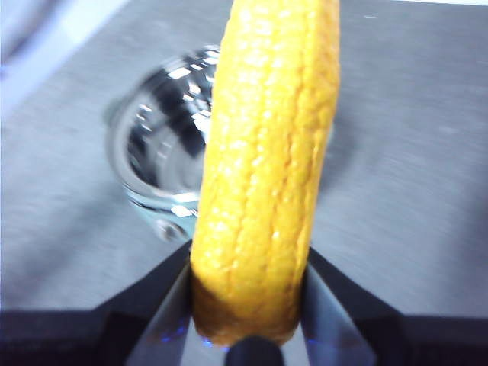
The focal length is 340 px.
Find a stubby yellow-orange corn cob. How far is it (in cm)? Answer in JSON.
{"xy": [277, 78], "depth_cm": 9.3}
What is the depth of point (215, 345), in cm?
7.8
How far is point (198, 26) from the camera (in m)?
0.78
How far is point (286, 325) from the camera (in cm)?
7.6
